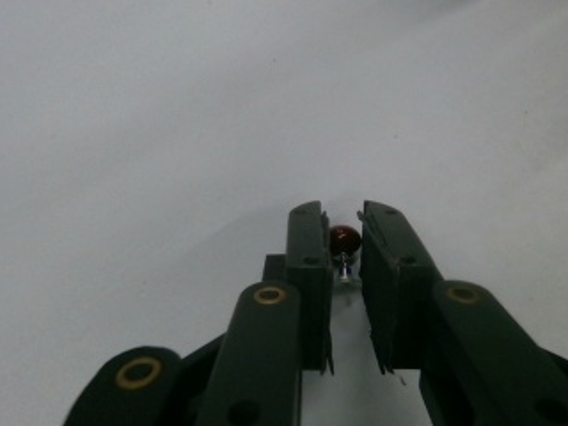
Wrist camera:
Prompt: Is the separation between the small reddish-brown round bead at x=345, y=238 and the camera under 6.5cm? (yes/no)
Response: No.

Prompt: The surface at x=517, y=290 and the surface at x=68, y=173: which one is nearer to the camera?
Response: surface at x=517, y=290

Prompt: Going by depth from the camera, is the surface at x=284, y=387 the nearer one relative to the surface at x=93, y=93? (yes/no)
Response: Yes.

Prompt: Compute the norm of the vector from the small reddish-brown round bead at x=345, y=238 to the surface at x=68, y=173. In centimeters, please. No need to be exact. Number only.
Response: 10

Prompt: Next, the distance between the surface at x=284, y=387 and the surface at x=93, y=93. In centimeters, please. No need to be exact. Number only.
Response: 13

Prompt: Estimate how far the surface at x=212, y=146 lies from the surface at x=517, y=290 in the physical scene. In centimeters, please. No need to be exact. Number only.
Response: 10

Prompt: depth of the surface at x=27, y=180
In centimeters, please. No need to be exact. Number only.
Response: 13

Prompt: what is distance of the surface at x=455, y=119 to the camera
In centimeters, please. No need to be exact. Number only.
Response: 13

